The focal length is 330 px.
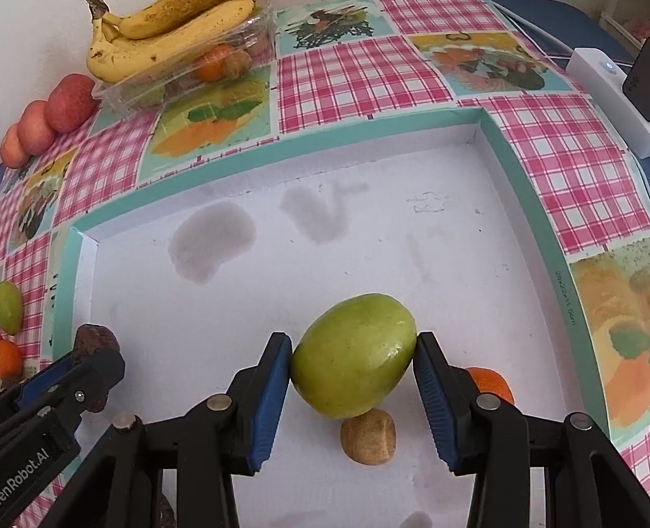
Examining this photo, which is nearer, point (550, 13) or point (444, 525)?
point (444, 525)

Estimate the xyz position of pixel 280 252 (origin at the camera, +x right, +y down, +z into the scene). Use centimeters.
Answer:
(-2.4, -0.6, 17.7)

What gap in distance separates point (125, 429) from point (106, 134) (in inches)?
13.29

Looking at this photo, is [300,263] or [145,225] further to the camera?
[145,225]

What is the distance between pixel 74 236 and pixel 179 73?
0.159 meters

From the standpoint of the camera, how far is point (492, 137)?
15.5 centimetres

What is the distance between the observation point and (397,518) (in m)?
0.117

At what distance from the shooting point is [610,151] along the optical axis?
15.9 centimetres

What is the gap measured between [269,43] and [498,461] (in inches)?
12.98

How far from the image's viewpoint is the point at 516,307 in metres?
0.142

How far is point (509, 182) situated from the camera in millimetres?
152

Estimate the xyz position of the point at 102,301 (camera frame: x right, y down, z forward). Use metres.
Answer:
(-0.158, 0.027, 0.191)

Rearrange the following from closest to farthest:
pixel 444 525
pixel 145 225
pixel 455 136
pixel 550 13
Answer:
pixel 444 525
pixel 455 136
pixel 145 225
pixel 550 13

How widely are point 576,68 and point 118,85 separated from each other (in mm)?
410

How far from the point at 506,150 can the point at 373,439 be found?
0.156 m

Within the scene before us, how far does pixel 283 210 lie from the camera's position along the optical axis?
18.7cm

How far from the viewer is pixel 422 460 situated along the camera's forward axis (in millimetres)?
126

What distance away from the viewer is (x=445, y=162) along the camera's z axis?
178 mm

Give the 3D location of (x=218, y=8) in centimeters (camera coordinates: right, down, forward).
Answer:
(-9.8, -22.0, 20.8)

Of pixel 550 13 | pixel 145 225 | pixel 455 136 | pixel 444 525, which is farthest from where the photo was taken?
pixel 550 13

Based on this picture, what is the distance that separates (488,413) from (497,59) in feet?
0.916

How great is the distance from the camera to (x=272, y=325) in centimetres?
16.3

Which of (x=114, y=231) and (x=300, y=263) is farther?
(x=114, y=231)
